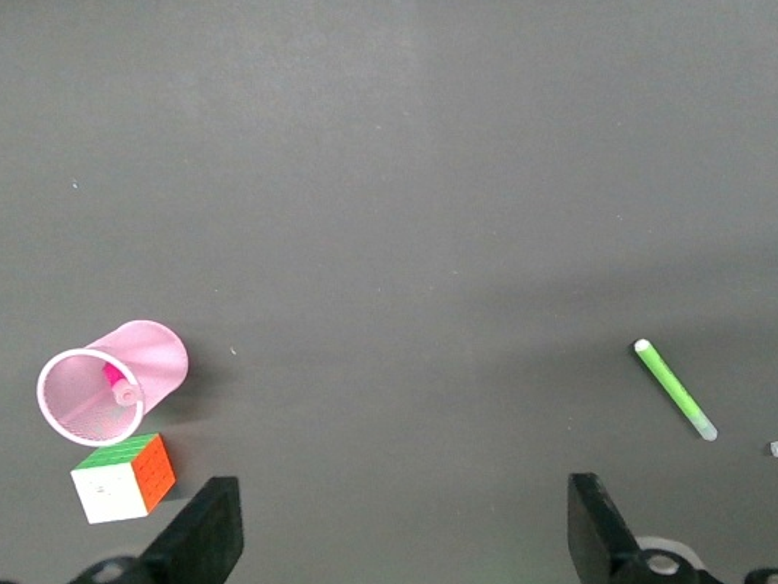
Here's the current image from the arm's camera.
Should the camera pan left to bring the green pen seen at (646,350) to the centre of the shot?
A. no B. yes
A. no
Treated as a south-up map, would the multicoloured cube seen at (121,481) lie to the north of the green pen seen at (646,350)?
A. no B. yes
B. yes
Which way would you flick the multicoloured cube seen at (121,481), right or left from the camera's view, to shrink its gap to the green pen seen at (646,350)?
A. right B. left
A. right
